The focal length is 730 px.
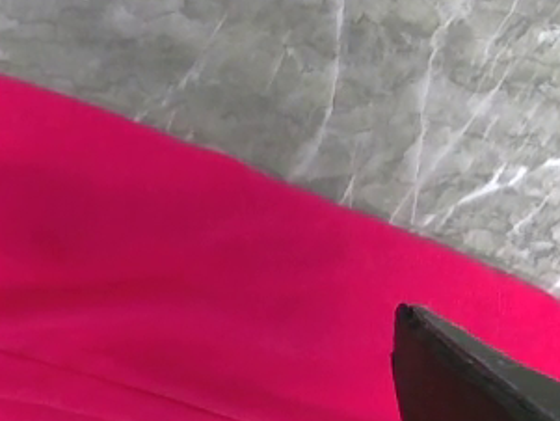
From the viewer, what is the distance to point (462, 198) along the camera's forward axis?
0.843 ft

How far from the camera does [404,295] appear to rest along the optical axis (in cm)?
25.6

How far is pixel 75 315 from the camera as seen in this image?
0.718 ft

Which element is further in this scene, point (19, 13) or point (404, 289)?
point (404, 289)

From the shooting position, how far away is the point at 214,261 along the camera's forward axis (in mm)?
230

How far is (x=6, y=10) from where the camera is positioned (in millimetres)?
192

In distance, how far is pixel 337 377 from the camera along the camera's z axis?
0.26m

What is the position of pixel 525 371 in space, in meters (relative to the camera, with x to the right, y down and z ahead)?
(0.035, 0.023, 0.109)

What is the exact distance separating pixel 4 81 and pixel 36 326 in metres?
0.07

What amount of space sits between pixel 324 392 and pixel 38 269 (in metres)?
0.11

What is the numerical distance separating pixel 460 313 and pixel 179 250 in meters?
0.11

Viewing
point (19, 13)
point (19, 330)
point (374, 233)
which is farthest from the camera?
point (374, 233)

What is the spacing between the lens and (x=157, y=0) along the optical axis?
205mm

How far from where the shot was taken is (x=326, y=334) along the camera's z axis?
250 mm

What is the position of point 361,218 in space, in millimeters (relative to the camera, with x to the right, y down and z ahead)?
(27, 3, 245)

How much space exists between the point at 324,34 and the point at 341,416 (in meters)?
0.13

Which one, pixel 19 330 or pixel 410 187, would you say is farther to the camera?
pixel 410 187

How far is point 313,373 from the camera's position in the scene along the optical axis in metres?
0.25

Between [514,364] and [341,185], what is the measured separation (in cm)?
13.3

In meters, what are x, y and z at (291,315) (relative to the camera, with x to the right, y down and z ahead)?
(0.003, 0.035, 0.244)

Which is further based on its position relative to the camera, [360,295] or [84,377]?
[360,295]

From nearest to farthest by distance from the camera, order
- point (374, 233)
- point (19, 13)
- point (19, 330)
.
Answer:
point (19, 13) → point (19, 330) → point (374, 233)

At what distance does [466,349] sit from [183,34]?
131 millimetres
